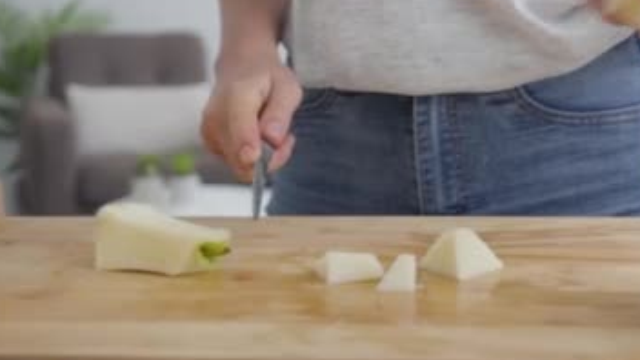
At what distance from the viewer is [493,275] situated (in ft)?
2.79

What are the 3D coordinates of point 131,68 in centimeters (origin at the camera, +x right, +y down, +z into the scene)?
(-78, -47, 482)

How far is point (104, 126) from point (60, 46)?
1.61ft

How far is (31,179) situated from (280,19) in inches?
129

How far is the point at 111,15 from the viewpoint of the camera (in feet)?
16.6

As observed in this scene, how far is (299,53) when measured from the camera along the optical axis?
1095mm

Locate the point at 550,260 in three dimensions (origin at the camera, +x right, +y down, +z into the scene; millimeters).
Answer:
(181, 64, 885)

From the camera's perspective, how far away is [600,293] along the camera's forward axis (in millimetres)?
795

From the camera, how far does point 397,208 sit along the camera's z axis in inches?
42.8

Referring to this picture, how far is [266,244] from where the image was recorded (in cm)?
97

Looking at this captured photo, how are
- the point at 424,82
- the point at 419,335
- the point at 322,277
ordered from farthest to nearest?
1. the point at 424,82
2. the point at 322,277
3. the point at 419,335

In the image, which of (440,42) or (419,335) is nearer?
(419,335)

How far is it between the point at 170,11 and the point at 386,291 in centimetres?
438

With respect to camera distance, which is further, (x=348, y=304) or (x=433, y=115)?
(x=433, y=115)

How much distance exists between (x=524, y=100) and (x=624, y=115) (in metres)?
0.10

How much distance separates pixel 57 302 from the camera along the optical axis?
32.2 inches

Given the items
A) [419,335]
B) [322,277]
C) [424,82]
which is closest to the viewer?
[419,335]

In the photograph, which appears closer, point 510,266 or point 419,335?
point 419,335

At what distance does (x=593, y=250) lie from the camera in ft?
2.99

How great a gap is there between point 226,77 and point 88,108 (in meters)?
3.59

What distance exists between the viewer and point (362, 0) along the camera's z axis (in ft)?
3.40

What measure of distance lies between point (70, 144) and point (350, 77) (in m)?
3.38

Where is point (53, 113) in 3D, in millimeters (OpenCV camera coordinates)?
(-992, -248, 4323)
